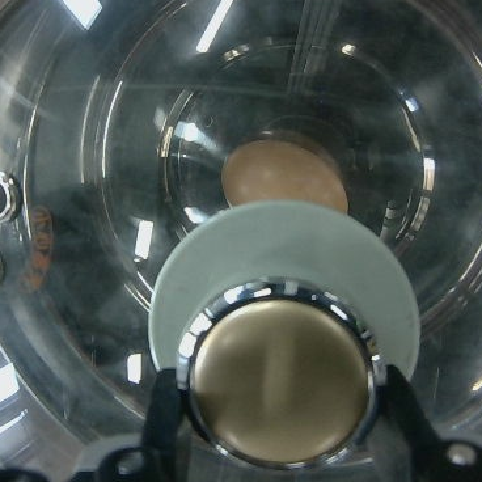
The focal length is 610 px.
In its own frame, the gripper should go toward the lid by 0.041m right and 0.118m up.
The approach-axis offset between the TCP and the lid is 0.106m.
